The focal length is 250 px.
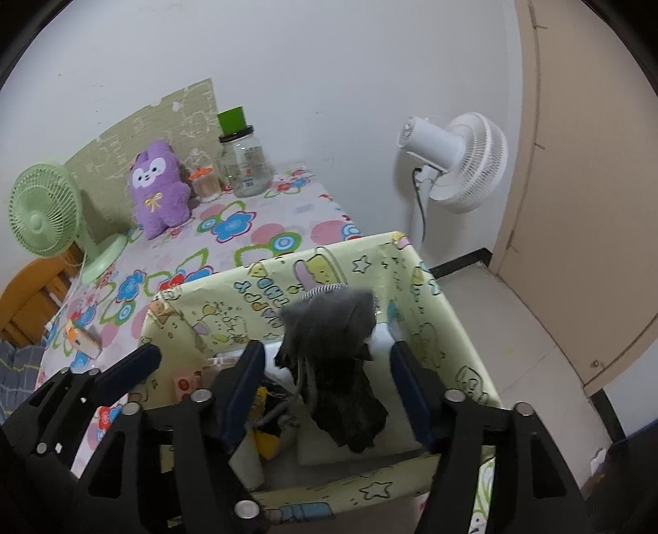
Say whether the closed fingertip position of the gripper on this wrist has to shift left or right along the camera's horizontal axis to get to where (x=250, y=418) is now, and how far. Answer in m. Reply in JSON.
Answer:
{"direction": "left", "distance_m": 0.052}

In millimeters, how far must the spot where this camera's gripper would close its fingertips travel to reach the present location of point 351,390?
28

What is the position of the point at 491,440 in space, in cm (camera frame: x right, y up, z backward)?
(5.5, -5.3, -5.8)

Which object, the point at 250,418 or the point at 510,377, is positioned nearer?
the point at 250,418

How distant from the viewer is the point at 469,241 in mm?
1048

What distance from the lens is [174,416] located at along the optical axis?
0.066 m

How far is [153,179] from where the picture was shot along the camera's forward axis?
410 mm

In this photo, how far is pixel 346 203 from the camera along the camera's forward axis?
2.411 feet

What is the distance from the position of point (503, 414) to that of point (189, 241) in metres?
0.480

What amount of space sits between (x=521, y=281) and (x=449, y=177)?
32.40 inches

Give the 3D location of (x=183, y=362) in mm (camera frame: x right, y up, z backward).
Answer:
(-112, -63, -168)

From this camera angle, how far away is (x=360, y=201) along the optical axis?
0.746 meters

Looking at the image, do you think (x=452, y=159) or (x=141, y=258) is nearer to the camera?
(x=141, y=258)

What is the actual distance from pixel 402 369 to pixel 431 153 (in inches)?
22.86

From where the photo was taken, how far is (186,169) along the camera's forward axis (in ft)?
1.681

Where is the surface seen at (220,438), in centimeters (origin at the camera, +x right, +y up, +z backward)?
(-3.2, -4.6, -6.0)

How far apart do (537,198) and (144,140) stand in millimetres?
1322

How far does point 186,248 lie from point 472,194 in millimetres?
601

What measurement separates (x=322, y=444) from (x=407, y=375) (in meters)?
0.099

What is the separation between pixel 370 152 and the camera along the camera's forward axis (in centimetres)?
64.4

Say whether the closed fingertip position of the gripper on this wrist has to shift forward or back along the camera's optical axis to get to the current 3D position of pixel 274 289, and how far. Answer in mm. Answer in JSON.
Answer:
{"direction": "forward", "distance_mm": 51}

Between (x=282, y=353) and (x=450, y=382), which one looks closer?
(x=450, y=382)

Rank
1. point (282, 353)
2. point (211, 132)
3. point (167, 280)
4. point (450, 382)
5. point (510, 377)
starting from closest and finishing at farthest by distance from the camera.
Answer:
1. point (450, 382)
2. point (282, 353)
3. point (167, 280)
4. point (211, 132)
5. point (510, 377)

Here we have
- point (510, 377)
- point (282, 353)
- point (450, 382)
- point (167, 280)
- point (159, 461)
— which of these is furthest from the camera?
point (510, 377)

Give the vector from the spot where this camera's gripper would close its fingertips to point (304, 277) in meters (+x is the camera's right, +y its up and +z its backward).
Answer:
(-0.017, 0.039, -0.049)

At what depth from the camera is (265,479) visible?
14.0 centimetres

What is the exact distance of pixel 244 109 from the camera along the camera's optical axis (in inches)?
18.52
